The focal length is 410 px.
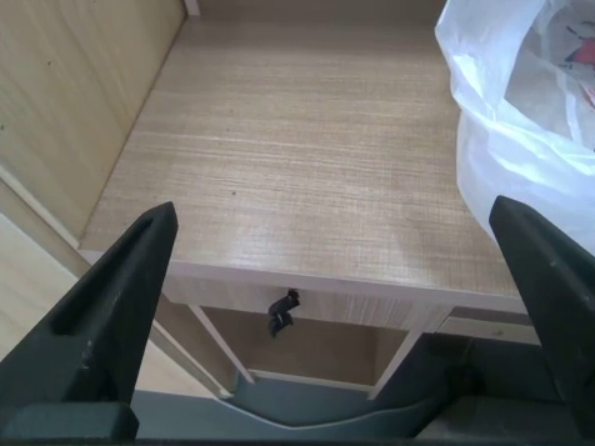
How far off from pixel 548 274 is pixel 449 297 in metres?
0.217

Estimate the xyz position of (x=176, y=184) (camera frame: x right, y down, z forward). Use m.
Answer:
(-0.103, -0.033, 0.347)

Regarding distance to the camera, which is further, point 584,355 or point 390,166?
point 390,166

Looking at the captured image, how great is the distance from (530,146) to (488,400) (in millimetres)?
814

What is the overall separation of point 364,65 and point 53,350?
16.03 inches

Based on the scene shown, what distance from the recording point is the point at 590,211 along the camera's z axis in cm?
23.1

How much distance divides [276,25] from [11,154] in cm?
31.0

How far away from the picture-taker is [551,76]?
1.268 feet

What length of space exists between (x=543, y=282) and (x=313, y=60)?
1.228 feet

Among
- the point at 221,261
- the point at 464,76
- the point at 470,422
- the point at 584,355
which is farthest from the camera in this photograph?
the point at 470,422

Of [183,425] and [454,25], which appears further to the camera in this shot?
[183,425]

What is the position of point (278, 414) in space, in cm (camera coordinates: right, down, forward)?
(-4.3, 41.3, 86.8)

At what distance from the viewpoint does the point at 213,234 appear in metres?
0.321

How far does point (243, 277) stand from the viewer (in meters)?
0.323

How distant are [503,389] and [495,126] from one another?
838 mm

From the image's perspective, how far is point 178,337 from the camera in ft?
1.792

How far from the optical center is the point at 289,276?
12.11 inches

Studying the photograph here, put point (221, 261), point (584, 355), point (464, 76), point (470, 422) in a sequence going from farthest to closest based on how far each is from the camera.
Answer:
point (470, 422)
point (221, 261)
point (464, 76)
point (584, 355)

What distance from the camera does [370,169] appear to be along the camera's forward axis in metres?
0.349

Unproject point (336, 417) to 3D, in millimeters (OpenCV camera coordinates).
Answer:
(83, 416, 861)

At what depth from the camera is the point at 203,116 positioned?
387mm

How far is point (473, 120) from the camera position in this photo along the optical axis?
246mm

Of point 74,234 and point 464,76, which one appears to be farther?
point 74,234
